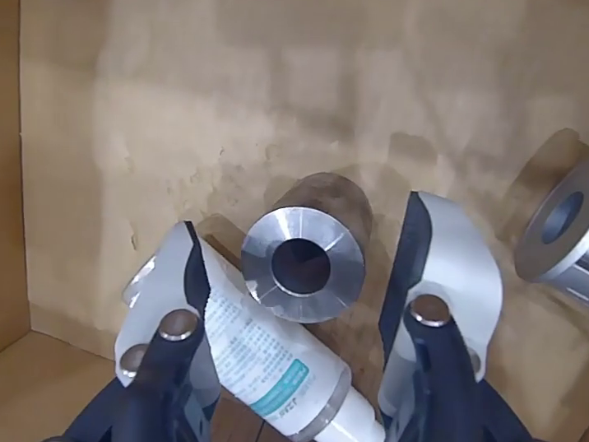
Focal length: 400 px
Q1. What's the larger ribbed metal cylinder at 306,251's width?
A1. 37 millimetres

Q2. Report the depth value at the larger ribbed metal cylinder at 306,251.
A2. 128 millimetres

